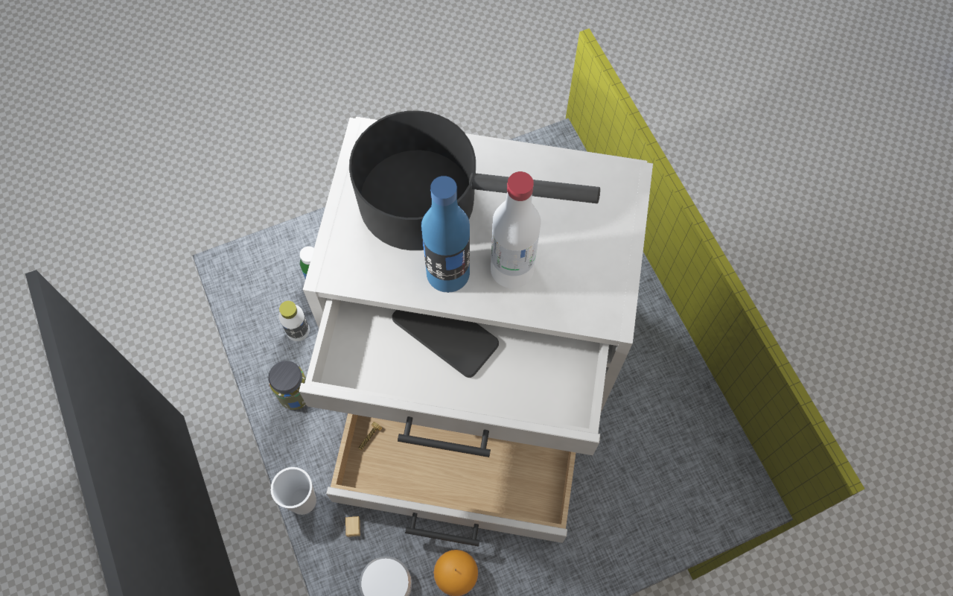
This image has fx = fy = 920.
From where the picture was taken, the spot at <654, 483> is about 1.62 m away.
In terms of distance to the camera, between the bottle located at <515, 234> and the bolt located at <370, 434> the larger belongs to the bolt.
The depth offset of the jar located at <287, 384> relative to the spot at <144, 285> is -1.07 m.
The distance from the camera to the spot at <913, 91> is 2.93 m.
